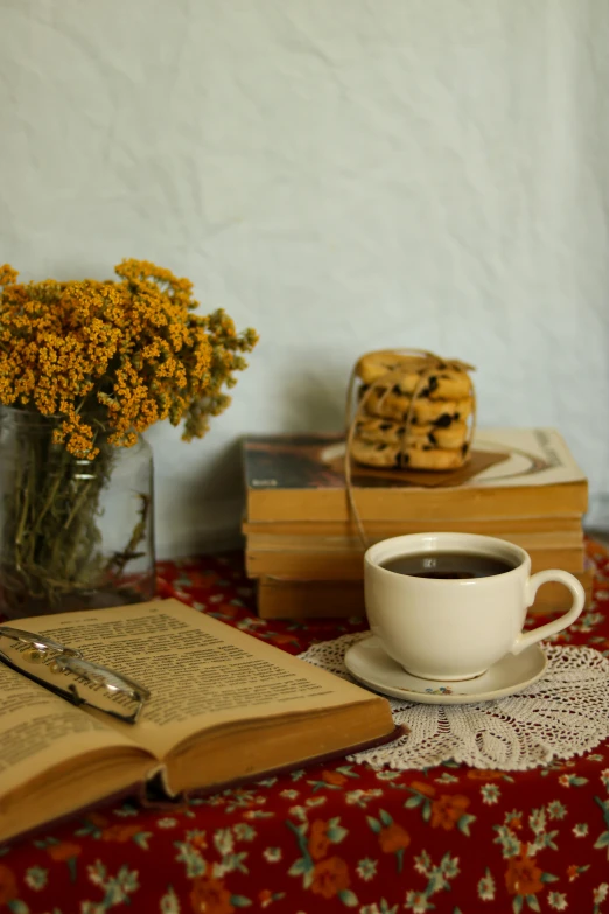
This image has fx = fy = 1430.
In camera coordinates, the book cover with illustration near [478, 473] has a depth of 0.876 m.
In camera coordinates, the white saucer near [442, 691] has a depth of 0.726 m.
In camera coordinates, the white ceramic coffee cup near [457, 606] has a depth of 0.712 m.
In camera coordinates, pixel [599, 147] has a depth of 1.015 m.
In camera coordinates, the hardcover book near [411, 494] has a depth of 0.845 m.
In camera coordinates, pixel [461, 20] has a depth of 0.968 m.
